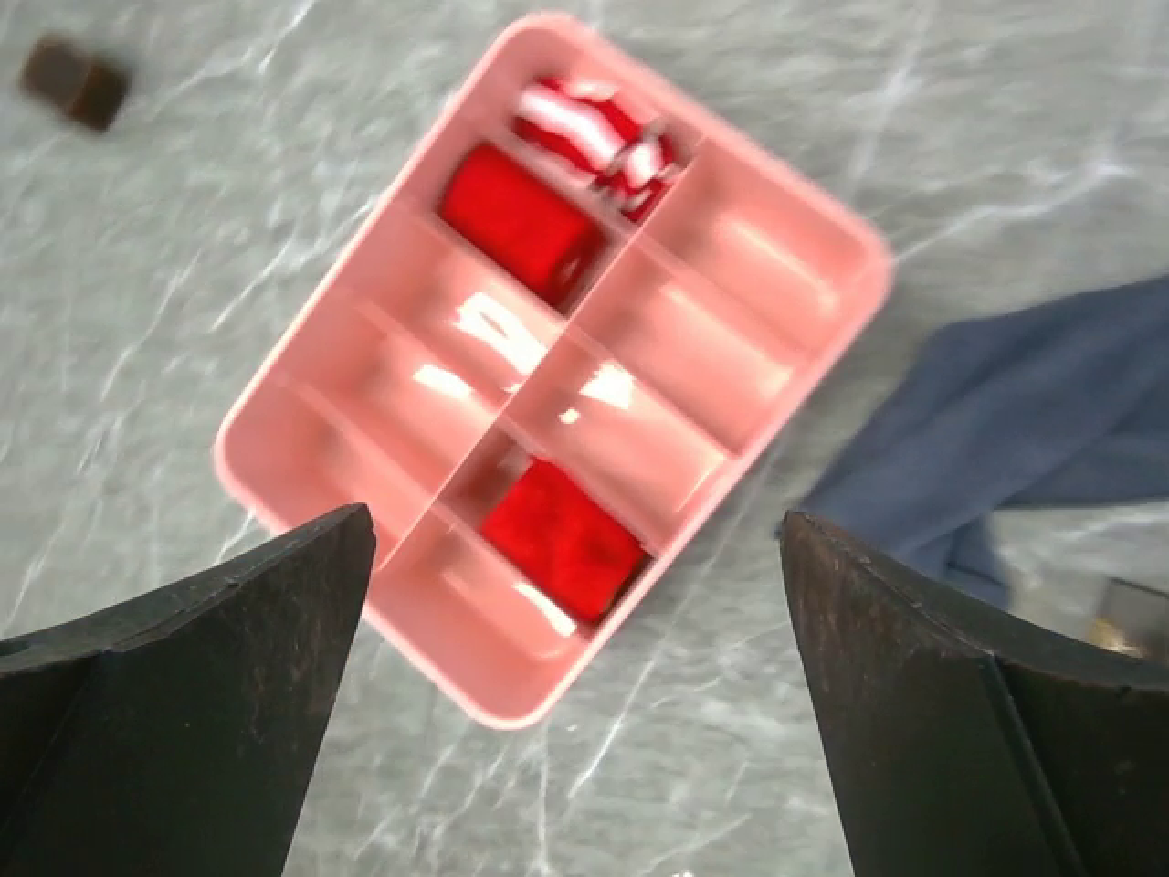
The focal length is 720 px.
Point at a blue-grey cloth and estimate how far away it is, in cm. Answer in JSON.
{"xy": [1036, 406], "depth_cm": 37.3}
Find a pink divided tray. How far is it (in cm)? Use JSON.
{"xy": [424, 373], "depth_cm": 45.7}
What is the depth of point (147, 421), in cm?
50.1
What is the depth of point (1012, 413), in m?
0.374
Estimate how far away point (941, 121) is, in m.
0.406
